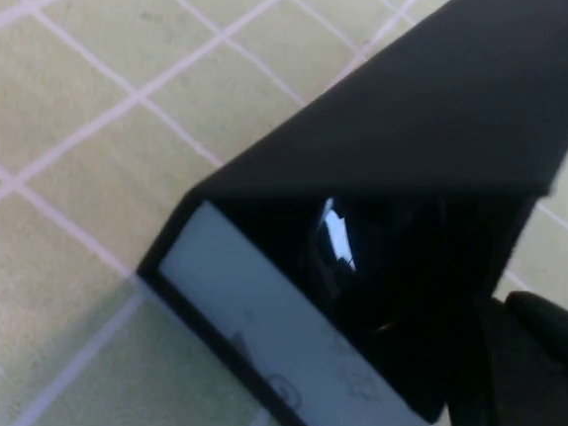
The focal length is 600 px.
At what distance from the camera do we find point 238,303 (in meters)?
0.124

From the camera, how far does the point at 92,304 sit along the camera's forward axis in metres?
0.130

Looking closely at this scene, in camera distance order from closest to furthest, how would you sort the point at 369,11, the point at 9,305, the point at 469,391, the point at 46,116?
the point at 469,391 → the point at 9,305 → the point at 46,116 → the point at 369,11

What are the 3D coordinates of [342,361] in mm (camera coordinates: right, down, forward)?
(12, 29, 118)

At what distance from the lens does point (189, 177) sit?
0.161 meters

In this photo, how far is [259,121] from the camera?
0.607 ft

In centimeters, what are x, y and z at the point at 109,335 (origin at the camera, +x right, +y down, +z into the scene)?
(-3.8, 2.7, 12.9)

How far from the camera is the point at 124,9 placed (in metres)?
0.183

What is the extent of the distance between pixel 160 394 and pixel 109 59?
0.096 m

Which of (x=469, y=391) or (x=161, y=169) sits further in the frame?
(x=161, y=169)

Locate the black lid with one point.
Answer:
(430, 104)

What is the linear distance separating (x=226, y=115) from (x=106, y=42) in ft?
0.131

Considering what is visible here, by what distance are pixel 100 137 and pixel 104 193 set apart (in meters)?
0.017

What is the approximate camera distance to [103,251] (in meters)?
0.138

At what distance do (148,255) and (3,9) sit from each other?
0.083 meters

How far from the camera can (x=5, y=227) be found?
13.1 centimetres

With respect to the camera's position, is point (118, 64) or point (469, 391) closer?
point (469, 391)

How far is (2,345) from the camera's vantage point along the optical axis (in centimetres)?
11.8
